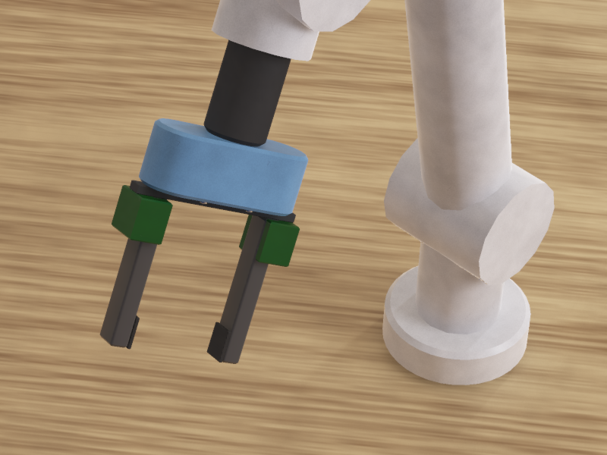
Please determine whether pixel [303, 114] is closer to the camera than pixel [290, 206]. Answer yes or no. No
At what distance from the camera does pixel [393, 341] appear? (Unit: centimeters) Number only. 181
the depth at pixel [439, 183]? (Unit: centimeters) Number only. 170
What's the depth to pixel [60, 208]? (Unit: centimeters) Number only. 195
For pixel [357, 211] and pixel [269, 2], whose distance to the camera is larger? pixel [357, 211]
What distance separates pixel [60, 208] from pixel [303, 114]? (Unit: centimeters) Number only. 24
